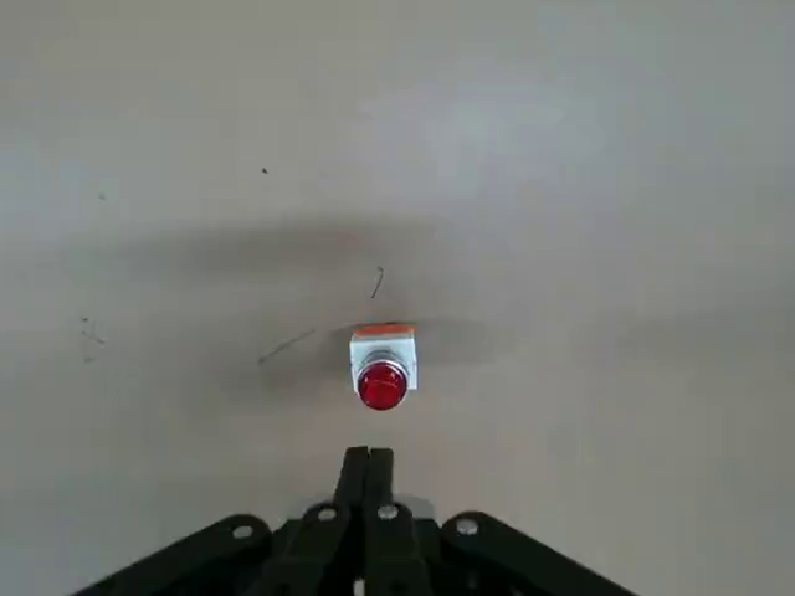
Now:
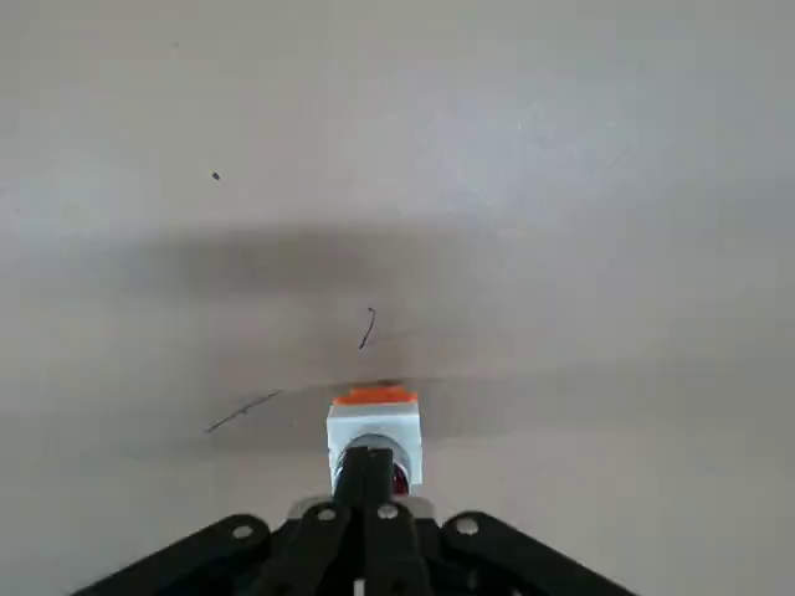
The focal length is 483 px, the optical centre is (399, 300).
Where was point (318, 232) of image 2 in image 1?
[340, 212]
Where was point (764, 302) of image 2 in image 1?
[671, 259]
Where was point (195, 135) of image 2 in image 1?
[250, 141]
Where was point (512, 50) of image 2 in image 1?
[480, 76]
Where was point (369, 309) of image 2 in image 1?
[378, 268]
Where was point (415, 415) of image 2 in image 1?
[412, 340]
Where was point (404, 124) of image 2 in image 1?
[402, 131]
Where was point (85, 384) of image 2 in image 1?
[167, 327]
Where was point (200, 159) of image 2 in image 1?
[253, 159]
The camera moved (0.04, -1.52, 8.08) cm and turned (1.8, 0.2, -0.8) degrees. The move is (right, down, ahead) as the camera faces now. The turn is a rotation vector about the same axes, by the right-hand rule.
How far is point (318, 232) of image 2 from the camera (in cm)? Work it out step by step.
In image 1: (340, 212)
Lens distortion: small
With the camera's turn undone = (340, 212) rotated by (-1.8, -0.2, 0.8) degrees = (340, 227)
Disparity in x = 340 - 318 = 22 px
Pixels from centre = 340 - 399 = -59 px
Depth = (focal length * move right - pixels from centre * move ahead) / disparity = (483 * 0.04 - (-59) * 8.08) / 22 = (19.32 - (-476.72)) / 22 = 496.04 / 22 = 22.5 cm
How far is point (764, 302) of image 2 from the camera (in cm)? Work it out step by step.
In image 1: (671, 259)
Lens distortion: small
With the camera's turn undone = (671, 259) rotated by (-1.8, -0.2, 0.8) degrees = (669, 278)
Disparity in x = 669 - 764 = -95 px
Pixels from centre = 669 - 399 = 270 px
Depth = (focal length * move right - pixels from centre * move ahead) / disparity = (483 * 0.04 - 270 * 8.08) / (-95) = (19.32 - 2181.6) / (-95) = -2162.28 / (-95) = 22.8 cm
